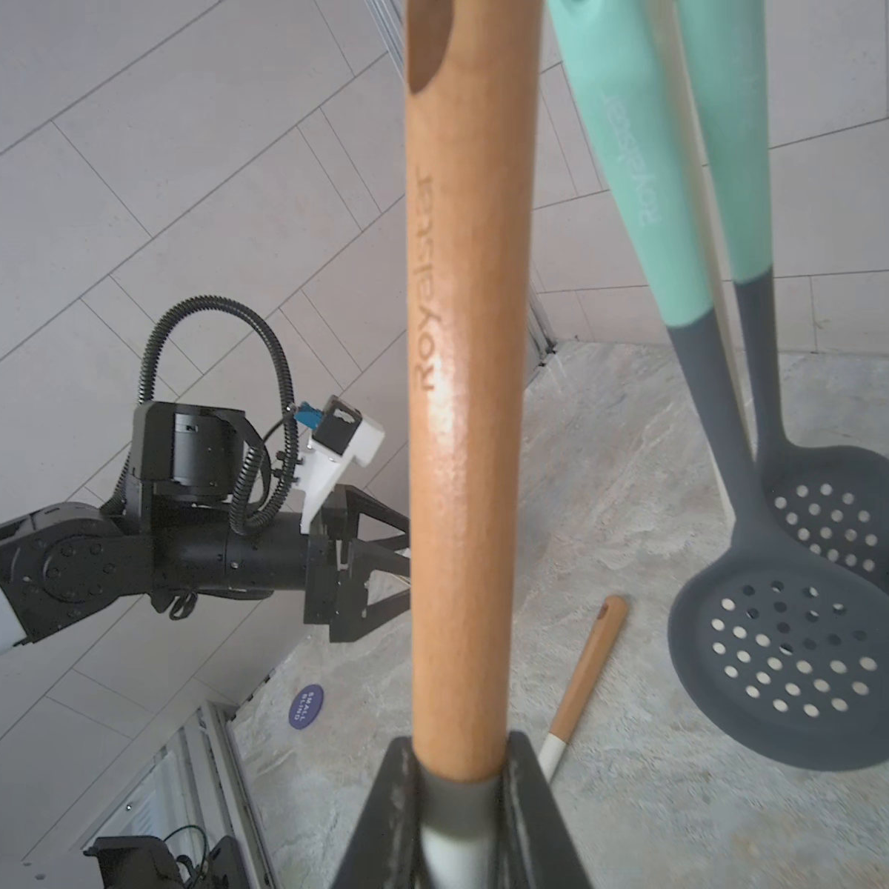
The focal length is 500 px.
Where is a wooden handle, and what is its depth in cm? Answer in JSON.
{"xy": [473, 41], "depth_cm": 5.0}
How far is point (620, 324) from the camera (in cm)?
71.7
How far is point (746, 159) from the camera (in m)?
0.146
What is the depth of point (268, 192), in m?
0.616
